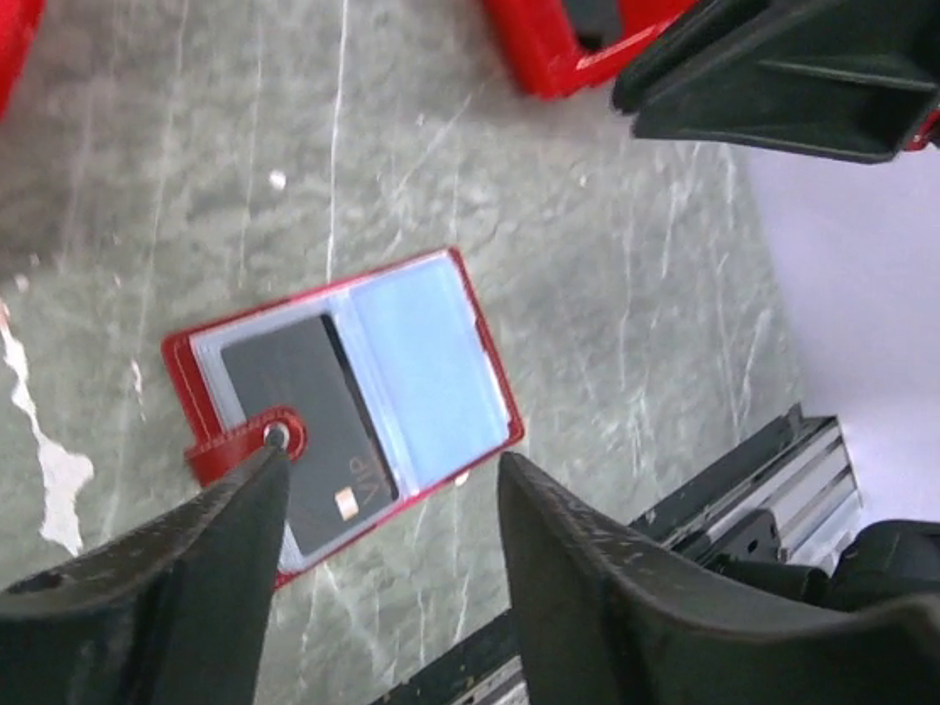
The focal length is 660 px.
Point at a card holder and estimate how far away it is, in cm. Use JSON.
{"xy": [382, 360], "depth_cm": 29.0}
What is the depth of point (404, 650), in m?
0.288
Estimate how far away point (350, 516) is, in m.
0.267
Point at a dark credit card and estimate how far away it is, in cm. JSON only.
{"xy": [295, 366], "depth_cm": 26.2}
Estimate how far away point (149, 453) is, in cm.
23.4
